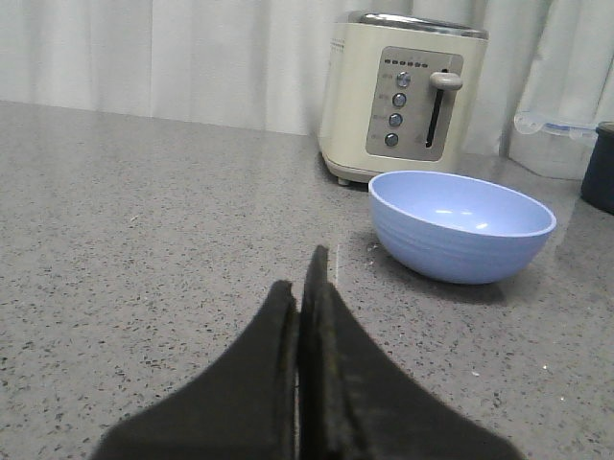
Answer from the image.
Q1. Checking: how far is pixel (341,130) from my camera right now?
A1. 0.507 meters

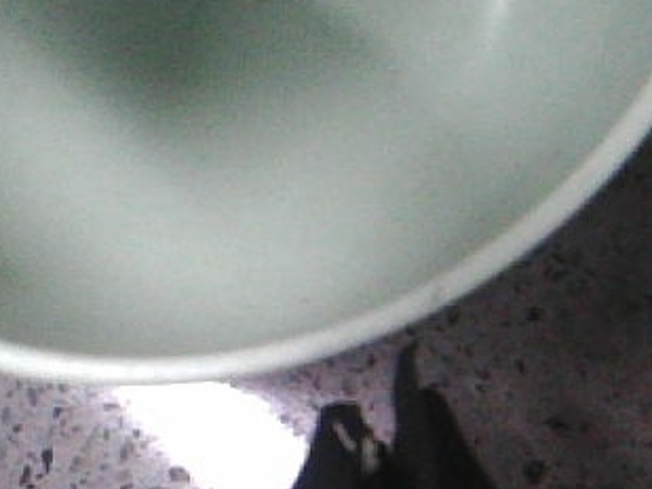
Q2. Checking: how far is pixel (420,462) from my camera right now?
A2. 0.097 meters

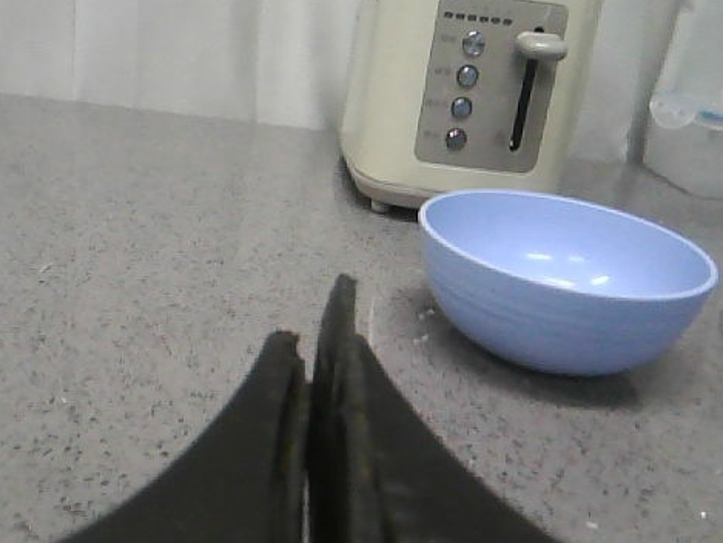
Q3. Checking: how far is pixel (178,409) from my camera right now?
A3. 0.290 meters

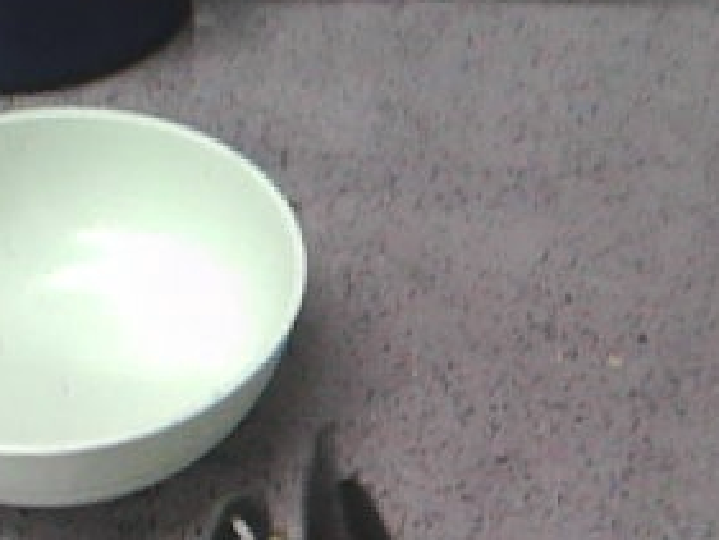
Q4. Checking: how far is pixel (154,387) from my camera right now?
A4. 0.367 meters

